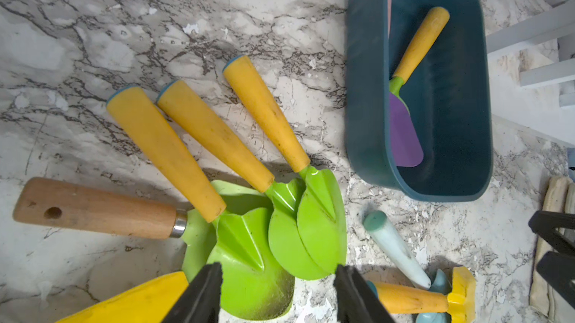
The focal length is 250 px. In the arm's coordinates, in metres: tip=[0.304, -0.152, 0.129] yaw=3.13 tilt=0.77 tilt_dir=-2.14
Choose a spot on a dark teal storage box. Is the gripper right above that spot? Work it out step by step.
Dark teal storage box: at (457, 125)
Going straight down, the gripper lands at: (217, 233)
Offset right in the picture ~ 0.277 m
Offset up in the picture ~ 0.095 m
Picture right, in the arm's axes = (cos(yaw), sin(yaw)) = (cos(3.13), sin(3.13)) = (-1.000, 0.012)
Picture up, in the arm's axes = (-sin(yaw), cos(yaw)) = (-0.012, -1.000)
Move = offset right * picture right + offset up * picture up = 0.277 * (-1.000, 0.012) + 0.095 * (-0.012, -1.000) = (-0.278, -0.092) m
Goal = tip + move = (0.304, -0.152) + (-0.278, -0.092) = (0.026, -0.244) m
Length of the move = sqrt((-0.278)**2 + (-0.092)**2) = 0.293 m
Lined up (within 0.02 m)? 0.293 >= 0.02, so no
